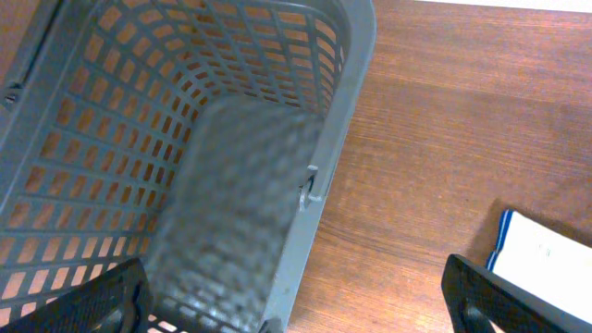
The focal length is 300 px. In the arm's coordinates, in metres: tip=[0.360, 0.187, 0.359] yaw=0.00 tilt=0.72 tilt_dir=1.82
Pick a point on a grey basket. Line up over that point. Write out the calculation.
Grey basket: pixel (194, 92)
Spot straight below the gripper: (347, 246)
Gap right in the image ~ -0.231 m
Gap up in the image ~ 0.238 m
Image right, in the arm's axes = (cos(yaw), sin(yaw)) = (cos(0.00), sin(0.00)) = (1.000, 0.000)
Image up, in the arm's axes = (-sin(yaw), cos(yaw)) = (0.000, 1.000)
Move = gap right * image right + gap up * image up = -0.231 * (1.000, 0.000) + 0.238 * (0.000, 1.000) = (-0.231, 0.238) m
New position = tip + move = (0.360, 0.187) + (-0.231, 0.238) = (0.129, 0.425) m
Length of the move = sqrt((-0.231)**2 + 0.238**2) = 0.332 m
Lined up to begin with (within 0.02 m)? 0.332 >= 0.02, so no
